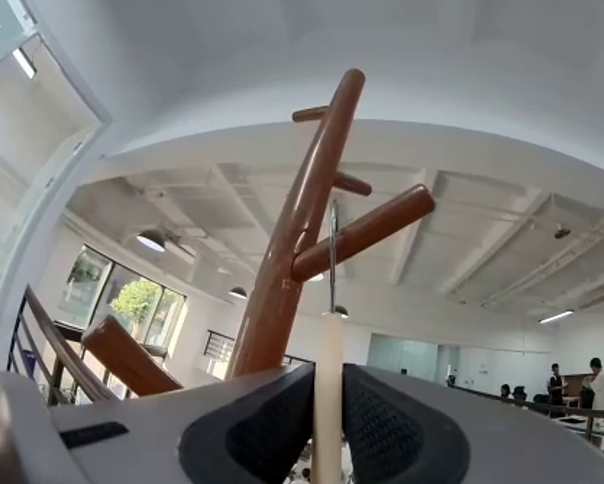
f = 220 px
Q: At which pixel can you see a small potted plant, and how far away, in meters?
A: not in frame
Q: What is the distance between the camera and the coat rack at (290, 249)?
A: approximately 0.15 metres
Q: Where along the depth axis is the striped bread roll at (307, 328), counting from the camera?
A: not in this picture
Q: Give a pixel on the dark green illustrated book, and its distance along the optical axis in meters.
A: not in frame
